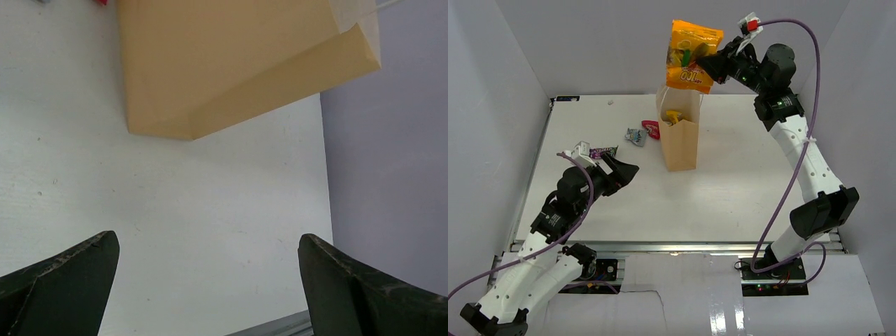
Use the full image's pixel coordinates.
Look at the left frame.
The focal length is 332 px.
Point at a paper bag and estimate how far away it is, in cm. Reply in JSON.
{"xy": [232, 65], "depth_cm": 28.8}
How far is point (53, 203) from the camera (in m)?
0.337
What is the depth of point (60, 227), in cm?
33.9
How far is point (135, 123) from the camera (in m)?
0.400
